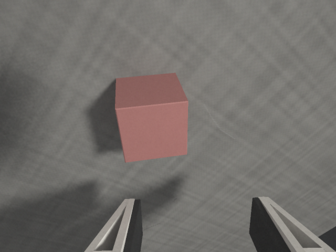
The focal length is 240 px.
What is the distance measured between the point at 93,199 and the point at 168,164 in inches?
1.96

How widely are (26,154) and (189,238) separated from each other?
13.0cm

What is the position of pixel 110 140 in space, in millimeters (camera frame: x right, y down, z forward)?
(-28, 7, 120)

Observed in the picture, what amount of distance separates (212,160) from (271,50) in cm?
6.5

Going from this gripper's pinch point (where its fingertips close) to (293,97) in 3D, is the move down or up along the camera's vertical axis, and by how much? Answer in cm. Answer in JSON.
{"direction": "up", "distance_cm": 5.1}

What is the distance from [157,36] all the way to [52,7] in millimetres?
38

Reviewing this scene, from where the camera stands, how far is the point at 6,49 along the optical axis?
0.089 metres

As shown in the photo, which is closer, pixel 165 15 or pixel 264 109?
pixel 165 15

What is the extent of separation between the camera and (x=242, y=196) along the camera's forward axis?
0.541 feet

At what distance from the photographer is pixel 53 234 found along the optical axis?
15.6 centimetres

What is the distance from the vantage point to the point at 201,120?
0.400ft

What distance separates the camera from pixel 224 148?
136 mm

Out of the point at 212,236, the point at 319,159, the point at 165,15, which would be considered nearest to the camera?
the point at 165,15

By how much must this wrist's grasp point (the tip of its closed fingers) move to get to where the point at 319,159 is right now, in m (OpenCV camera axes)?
(0.086, -0.016, 0.055)

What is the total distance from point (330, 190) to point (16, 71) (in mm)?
209

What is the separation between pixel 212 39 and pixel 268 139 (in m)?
0.069

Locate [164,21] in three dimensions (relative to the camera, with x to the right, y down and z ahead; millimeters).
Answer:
(-1, -40, 92)

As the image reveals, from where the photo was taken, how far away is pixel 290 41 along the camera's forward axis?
105 mm

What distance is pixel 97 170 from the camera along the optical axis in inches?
5.12

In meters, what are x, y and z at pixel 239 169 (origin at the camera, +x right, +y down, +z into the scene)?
(0.043, 0.026, 0.148)

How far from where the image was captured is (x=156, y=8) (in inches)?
3.49

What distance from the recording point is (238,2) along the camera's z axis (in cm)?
9.2

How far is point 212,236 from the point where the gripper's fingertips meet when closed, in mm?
105

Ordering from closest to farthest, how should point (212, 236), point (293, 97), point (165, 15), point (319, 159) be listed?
point (165, 15) → point (293, 97) → point (319, 159) → point (212, 236)

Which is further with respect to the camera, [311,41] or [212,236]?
[212,236]
